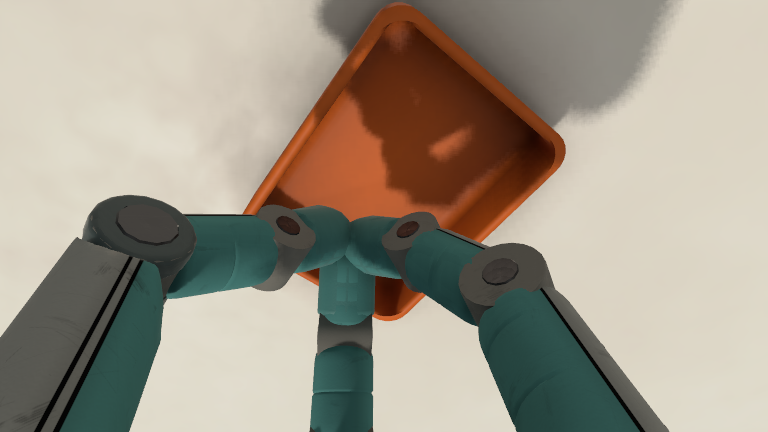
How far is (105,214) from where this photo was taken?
87 millimetres

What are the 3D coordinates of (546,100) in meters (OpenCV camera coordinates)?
(0.079, -0.056, 0.199)

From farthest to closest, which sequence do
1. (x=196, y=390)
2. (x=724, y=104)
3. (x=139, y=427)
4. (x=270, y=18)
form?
(x=139, y=427), (x=196, y=390), (x=724, y=104), (x=270, y=18)

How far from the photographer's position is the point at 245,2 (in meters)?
0.178

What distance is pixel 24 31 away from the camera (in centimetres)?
18.3

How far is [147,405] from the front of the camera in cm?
31.1

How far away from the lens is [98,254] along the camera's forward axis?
3.14 inches

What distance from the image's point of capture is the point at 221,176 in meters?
0.218

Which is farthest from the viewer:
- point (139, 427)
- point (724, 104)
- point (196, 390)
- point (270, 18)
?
point (139, 427)

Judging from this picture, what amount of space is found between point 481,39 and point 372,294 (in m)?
0.124

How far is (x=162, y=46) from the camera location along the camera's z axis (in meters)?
0.186

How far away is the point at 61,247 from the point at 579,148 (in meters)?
0.296

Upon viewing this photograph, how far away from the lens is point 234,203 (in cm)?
22.6

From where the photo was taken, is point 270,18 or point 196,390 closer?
point 270,18

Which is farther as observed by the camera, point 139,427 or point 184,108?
point 139,427

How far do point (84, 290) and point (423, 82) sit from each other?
0.157 meters

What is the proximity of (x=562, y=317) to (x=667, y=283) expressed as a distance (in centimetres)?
22.4

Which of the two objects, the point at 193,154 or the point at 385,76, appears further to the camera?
the point at 193,154

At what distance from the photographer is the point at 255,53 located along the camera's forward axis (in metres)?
0.188

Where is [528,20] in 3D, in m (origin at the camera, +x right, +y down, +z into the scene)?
(0.064, -0.087, 0.182)

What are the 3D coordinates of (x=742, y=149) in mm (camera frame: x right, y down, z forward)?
(186, -34, 212)

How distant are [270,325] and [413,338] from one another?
9.6 cm

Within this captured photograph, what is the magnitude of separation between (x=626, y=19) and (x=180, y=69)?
0.204m
